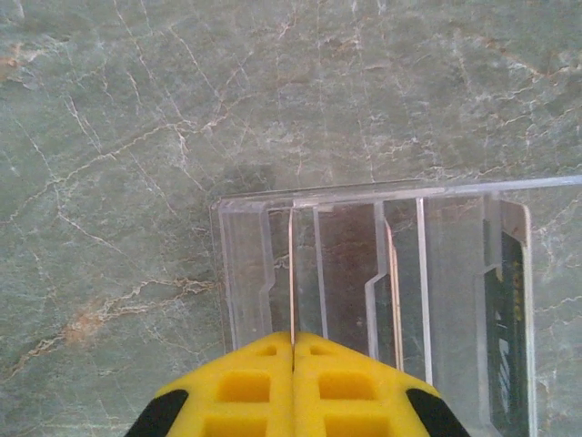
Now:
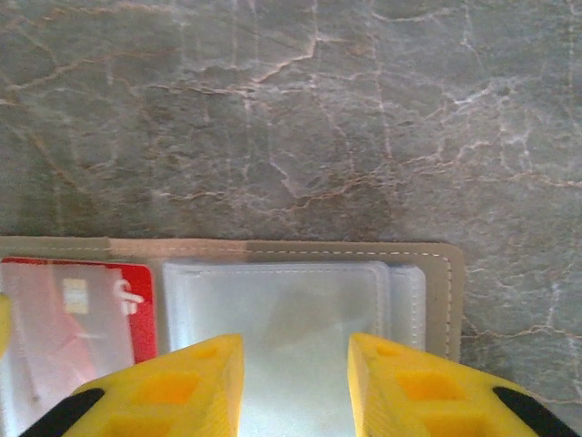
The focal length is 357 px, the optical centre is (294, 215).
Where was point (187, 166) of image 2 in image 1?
out of view
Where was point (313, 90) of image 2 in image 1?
out of view
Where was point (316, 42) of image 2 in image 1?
out of view
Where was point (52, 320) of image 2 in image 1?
out of view
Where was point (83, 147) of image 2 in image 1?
out of view
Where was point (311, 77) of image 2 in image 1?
out of view
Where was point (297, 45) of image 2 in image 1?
out of view
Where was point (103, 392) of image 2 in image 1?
on the gripper
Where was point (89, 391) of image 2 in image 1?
on the gripper
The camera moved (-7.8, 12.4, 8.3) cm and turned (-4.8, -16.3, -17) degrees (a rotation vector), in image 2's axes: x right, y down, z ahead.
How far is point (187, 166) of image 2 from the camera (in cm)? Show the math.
Match in image 1: out of view, so can't triangulate
Depth by eye ~ 10.3 cm
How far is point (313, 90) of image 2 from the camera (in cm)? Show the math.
Match in image 1: out of view, so can't triangulate
Depth by eye ~ 9.4 cm
